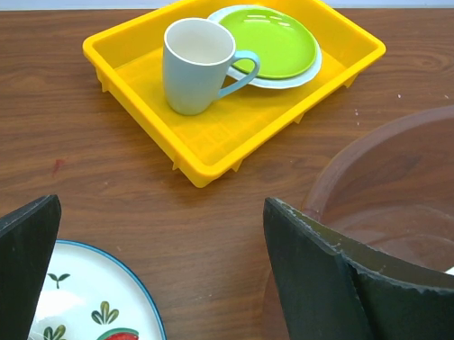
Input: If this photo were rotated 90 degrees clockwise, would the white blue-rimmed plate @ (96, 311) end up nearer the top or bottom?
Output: Top.
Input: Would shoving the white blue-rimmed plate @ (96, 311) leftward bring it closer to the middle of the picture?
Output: No.
